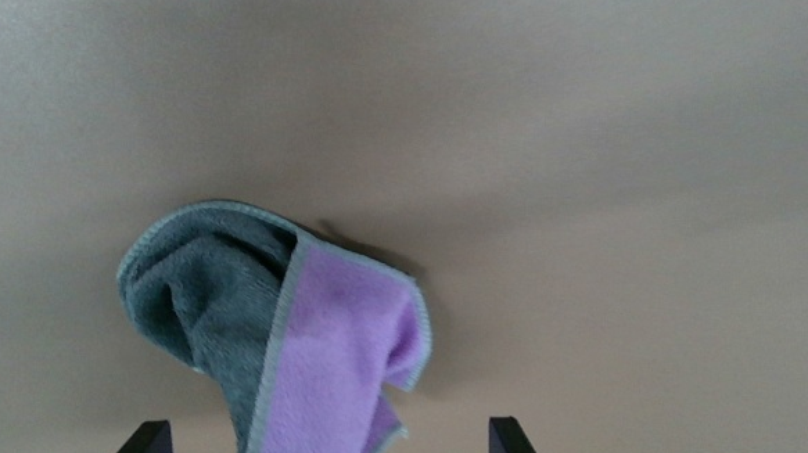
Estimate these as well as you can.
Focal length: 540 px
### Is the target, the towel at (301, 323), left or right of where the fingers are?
I'd say left.

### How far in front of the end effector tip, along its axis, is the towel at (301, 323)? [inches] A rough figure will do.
Something like 3 inches.

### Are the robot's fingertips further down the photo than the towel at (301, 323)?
Yes.

